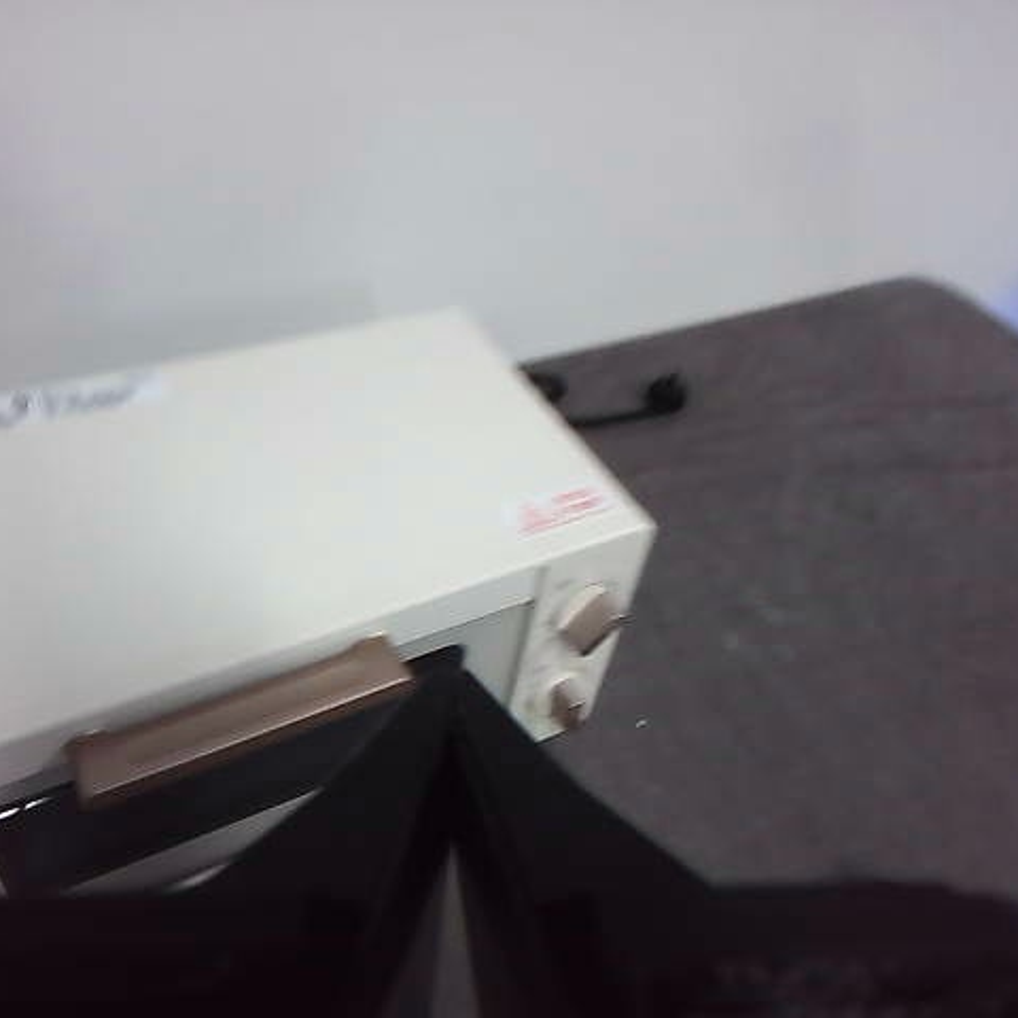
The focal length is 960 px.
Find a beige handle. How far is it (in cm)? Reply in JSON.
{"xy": [244, 720], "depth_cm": 38.5}
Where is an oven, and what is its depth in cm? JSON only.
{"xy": [221, 554], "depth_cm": 42.4}
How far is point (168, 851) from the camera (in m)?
0.478
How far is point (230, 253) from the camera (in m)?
0.702
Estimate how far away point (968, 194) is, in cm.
104.8
